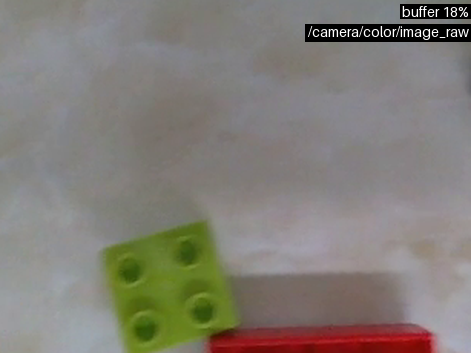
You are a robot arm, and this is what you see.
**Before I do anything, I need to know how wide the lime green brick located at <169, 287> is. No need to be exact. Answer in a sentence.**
It measures about 0.03 metres.

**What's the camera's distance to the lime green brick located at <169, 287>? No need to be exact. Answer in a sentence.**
It's roughly 0.17 metres from the lens.

